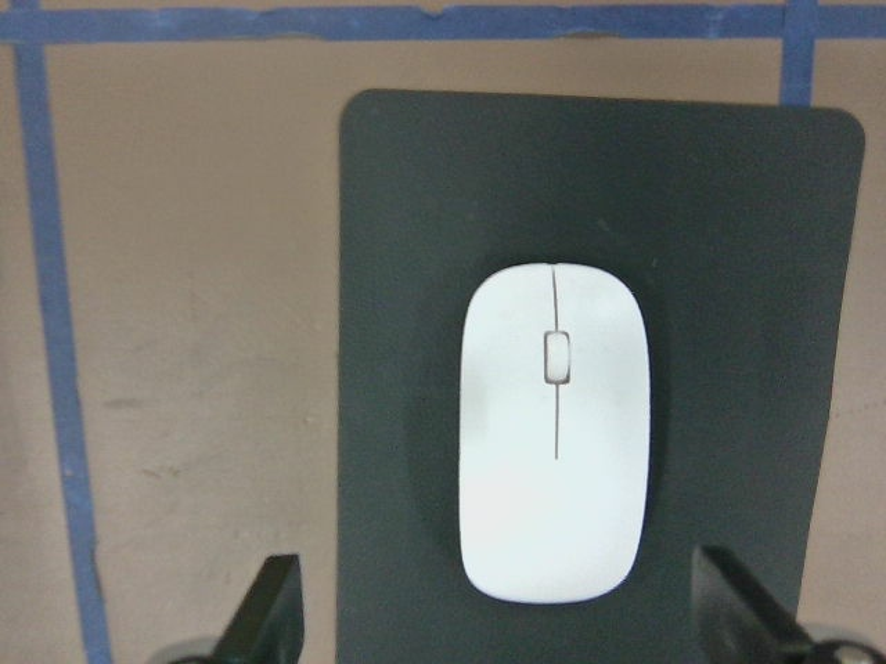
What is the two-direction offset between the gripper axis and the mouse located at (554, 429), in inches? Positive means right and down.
(+0.8, -1.0)
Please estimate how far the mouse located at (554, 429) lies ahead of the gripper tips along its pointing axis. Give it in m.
0.038
